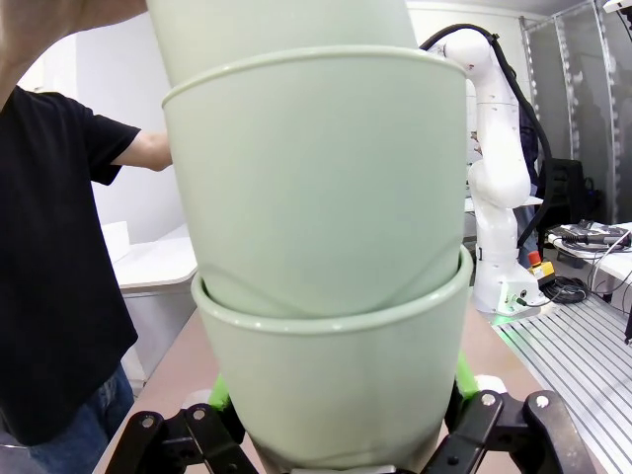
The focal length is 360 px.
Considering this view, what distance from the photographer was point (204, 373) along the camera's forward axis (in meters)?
0.55

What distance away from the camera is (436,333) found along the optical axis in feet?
0.26

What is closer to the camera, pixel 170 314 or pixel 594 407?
pixel 594 407

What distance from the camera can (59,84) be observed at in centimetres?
150.4

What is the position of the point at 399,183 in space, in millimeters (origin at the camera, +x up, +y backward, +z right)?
(11, -65, 15)

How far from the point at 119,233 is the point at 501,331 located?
5.112 feet

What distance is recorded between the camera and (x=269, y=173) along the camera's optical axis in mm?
63

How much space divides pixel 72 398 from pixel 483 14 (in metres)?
4.57

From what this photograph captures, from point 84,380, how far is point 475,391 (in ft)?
2.01

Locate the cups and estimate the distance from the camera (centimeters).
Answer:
(316,248), 6.7 centimeters

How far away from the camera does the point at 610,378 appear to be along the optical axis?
0.52 meters

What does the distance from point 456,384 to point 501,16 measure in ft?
14.95

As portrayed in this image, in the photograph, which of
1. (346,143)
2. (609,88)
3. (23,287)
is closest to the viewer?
(346,143)

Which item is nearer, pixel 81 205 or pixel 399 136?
pixel 399 136

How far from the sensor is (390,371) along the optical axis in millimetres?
76

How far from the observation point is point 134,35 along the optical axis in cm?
217.2

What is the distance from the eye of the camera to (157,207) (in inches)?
100.82

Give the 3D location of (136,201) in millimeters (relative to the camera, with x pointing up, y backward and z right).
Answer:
(286, -2251, -1251)
